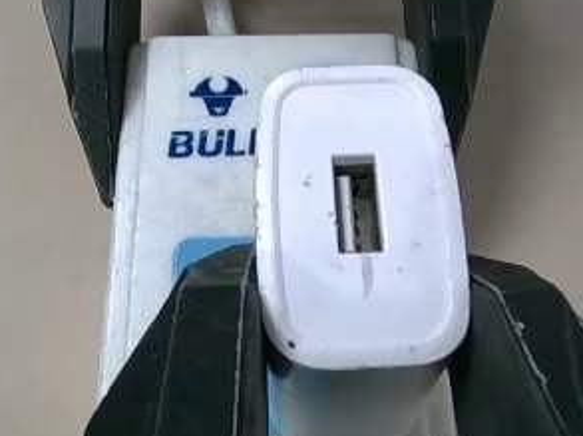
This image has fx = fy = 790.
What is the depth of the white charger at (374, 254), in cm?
8.7
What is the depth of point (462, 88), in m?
0.149
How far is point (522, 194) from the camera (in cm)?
17.6
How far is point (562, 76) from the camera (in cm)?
18.9
